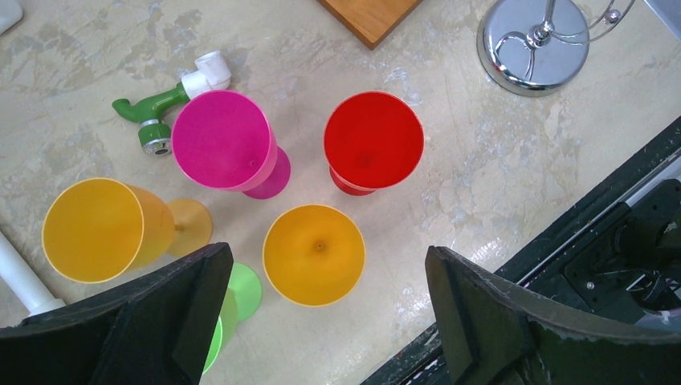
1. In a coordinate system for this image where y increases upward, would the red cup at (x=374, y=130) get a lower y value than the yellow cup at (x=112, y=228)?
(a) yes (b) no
(b)
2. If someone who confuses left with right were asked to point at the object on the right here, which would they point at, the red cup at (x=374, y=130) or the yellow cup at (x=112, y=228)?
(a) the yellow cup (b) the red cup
(a)
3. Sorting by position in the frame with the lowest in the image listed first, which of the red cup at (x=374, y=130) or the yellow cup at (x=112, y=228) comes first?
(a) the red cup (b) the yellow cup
(b)
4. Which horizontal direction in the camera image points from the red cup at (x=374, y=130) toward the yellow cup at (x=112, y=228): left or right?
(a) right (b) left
(b)
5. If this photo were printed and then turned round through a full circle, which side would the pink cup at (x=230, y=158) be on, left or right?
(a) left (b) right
(a)
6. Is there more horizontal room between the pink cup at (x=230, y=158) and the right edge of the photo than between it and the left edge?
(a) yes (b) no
(a)
